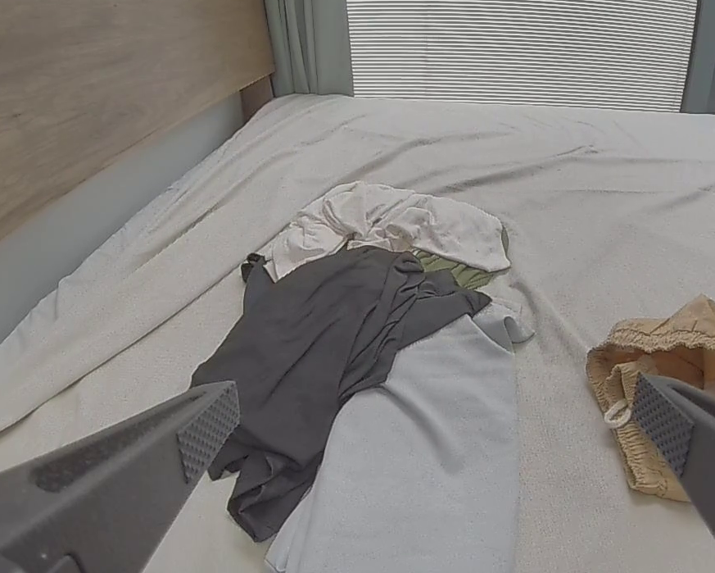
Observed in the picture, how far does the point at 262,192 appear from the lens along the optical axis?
78.1cm

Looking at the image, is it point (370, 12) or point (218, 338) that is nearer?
point (218, 338)

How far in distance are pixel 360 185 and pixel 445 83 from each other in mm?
952

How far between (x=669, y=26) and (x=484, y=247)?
1365mm

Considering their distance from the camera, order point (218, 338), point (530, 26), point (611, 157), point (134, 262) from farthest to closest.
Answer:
point (530, 26) → point (611, 157) → point (134, 262) → point (218, 338)

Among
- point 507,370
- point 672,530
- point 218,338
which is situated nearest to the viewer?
point 672,530

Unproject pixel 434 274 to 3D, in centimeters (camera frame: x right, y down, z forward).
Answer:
(9.7, -1.4, 54.0)

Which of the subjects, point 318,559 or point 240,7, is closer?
point 318,559

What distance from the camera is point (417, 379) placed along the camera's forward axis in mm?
409

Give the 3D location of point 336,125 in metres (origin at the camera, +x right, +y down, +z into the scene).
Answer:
(-0.063, -0.413, 1.057)

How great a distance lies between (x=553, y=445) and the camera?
1.188 feet

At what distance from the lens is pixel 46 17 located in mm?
475

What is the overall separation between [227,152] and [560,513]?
91.5 cm

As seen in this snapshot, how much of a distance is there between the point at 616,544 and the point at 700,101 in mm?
1616

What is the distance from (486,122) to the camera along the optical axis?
105.6cm

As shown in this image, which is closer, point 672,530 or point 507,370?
point 672,530

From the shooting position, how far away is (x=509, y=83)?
1307mm

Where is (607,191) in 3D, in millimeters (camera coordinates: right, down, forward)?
(469, -162, 700)

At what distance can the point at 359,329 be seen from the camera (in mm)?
440

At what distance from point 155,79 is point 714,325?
3.172ft

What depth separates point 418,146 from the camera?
930 mm

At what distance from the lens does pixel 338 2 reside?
113.8 cm

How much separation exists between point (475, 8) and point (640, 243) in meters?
1.06
